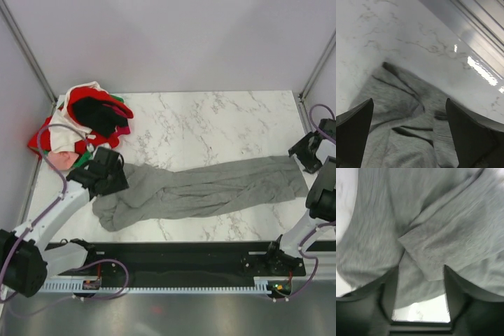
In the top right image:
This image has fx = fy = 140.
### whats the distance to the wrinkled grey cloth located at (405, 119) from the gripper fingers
0.049 m.

